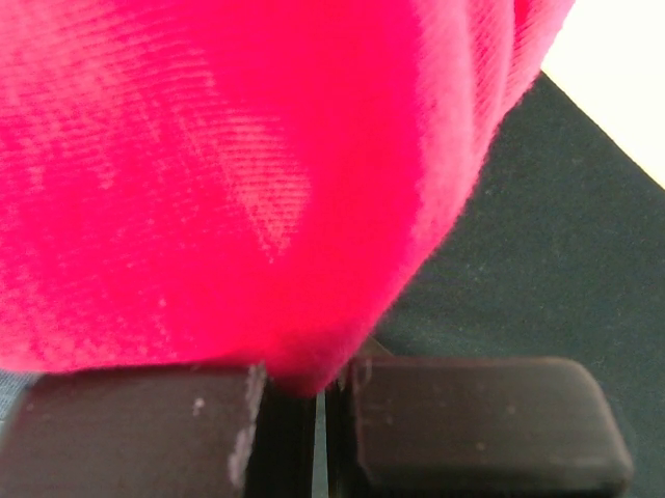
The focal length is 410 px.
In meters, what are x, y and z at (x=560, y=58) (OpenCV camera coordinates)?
(0.090, -0.077, 0.160)

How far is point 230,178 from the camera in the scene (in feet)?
0.24

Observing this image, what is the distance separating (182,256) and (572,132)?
166 millimetres

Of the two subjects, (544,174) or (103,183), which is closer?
(103,183)

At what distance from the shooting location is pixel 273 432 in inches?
1.73

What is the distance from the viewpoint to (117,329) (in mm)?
74

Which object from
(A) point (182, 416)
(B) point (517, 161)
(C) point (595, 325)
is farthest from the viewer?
(C) point (595, 325)

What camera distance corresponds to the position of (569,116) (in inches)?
6.57

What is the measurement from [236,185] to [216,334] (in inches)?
1.11

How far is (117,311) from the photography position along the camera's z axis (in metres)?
0.07

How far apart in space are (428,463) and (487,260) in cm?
16.3

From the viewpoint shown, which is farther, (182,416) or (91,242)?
(91,242)

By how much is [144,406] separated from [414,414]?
21 mm

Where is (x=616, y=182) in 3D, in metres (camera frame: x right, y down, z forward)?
(0.124, -0.030, 0.177)

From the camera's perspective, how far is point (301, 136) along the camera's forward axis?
73 mm

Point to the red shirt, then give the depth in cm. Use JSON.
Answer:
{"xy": [209, 187], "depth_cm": 7.3}

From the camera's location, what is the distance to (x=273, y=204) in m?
0.07

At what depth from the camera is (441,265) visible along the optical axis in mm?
178
